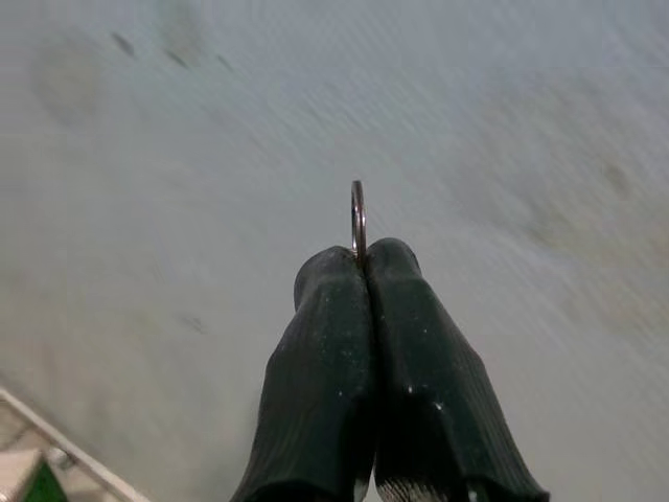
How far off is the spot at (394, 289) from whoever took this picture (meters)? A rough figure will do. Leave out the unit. 0.07
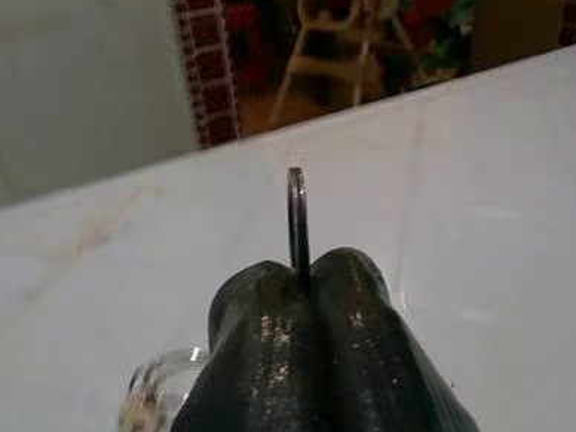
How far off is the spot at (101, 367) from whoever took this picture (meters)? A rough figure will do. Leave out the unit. 0.29
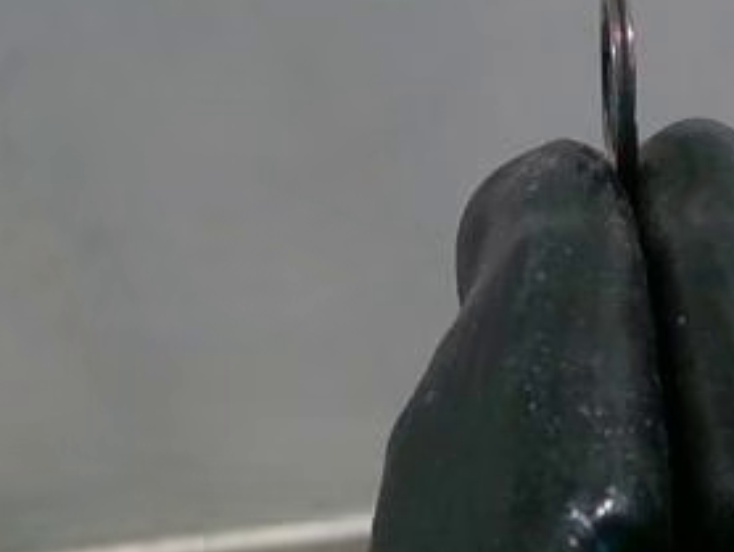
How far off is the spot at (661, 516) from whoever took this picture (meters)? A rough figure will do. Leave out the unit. 0.06
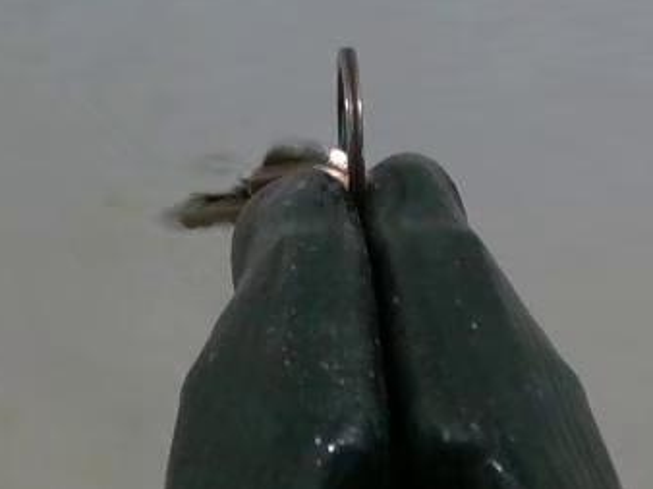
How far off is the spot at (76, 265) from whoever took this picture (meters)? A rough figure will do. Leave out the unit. 0.52
